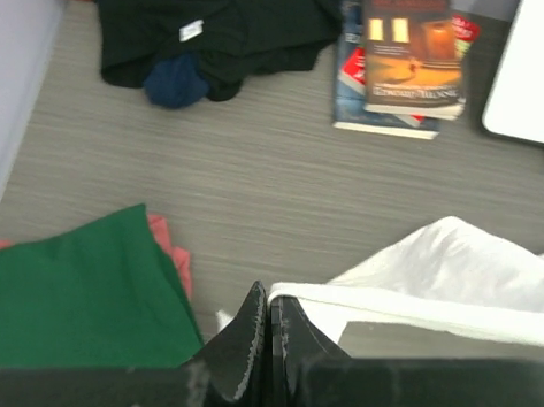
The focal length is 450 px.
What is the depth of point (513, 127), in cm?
63.3
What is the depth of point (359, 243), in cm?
58.6
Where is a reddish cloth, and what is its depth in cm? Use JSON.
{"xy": [162, 224], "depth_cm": 54.7}
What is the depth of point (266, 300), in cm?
12.5
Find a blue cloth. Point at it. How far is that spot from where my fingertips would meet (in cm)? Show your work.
Where the fingertips would meet: at (272, 291), depth ≈ 14.9 cm
Blue cloth: at (175, 84), depth ≈ 56.8 cm
Ahead = object depth − fingertip depth = 56.8 − 14.9 = 41.9 cm
Right of the fingertips ≈ -13.2 cm
Down from the fingertips ≈ -20.9 cm
Straight-line distance = √(ahead² + right² + down²) = √(41.9² + (-13.2)² + (-20.9)²) = 48.6 cm
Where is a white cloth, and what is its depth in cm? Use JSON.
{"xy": [454, 278], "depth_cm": 56.4}
